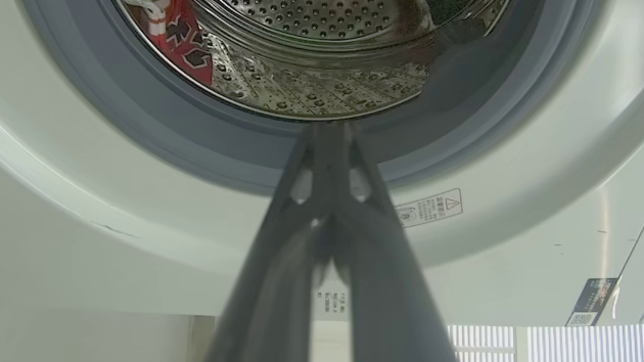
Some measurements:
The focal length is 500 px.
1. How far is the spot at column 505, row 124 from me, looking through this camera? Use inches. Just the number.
13.2
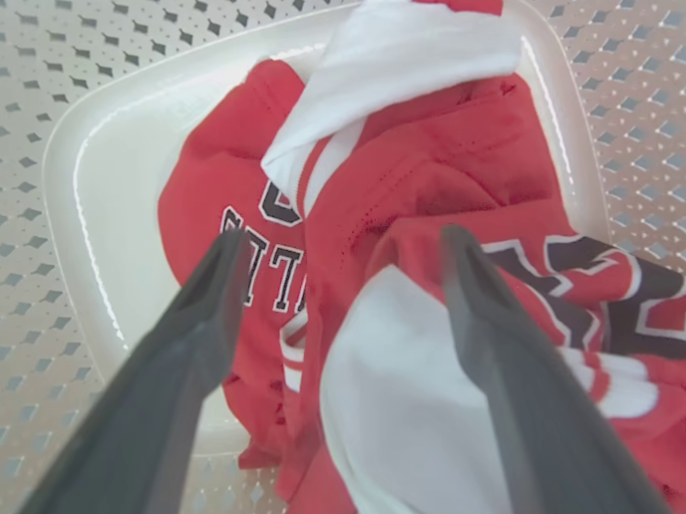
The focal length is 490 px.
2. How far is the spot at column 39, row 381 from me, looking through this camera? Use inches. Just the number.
8.0
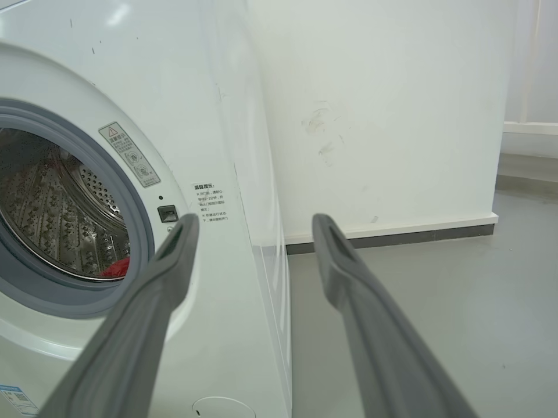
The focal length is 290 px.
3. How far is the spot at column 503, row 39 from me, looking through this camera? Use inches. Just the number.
29.9
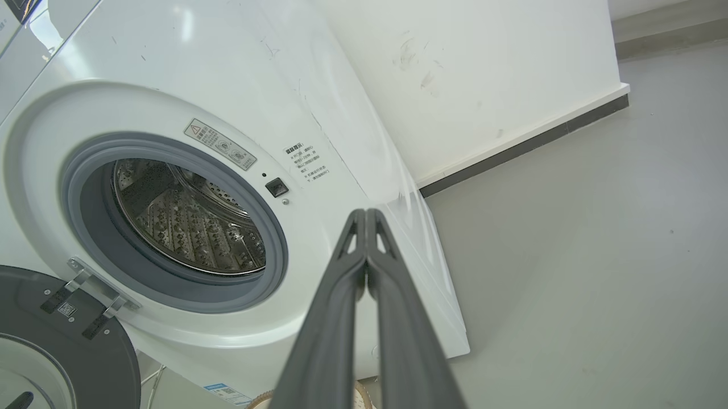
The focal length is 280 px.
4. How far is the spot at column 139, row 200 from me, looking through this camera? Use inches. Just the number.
24.9
